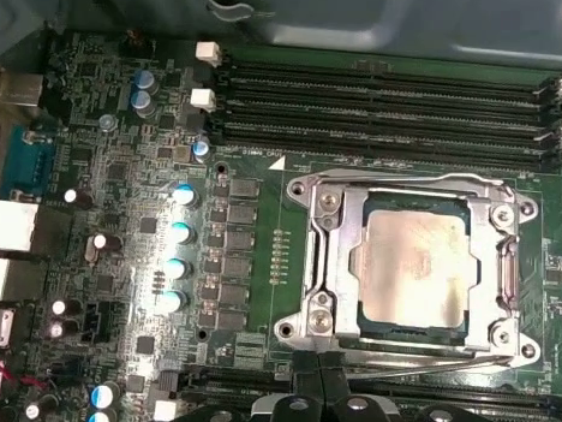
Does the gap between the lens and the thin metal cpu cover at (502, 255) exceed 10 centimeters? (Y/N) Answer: Y
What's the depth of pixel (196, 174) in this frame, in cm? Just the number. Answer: 20
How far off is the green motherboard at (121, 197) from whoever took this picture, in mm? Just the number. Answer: 194
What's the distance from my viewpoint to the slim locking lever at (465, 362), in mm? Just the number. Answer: 182
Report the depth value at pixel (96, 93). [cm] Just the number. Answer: 20
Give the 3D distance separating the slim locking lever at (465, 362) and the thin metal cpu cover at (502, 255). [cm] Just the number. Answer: 4
